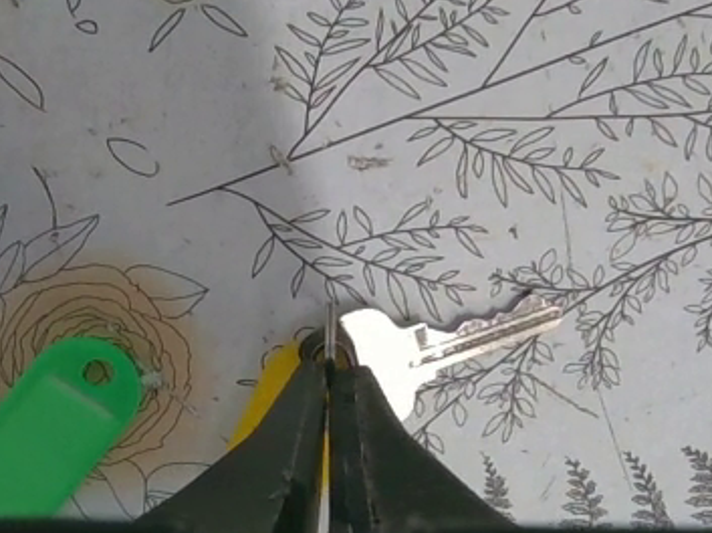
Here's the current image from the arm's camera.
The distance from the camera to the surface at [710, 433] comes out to 166 mm.
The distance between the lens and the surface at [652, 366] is 163 mm.
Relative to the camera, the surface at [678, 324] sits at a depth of 162 mm.
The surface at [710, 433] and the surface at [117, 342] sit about 125 mm from each other.
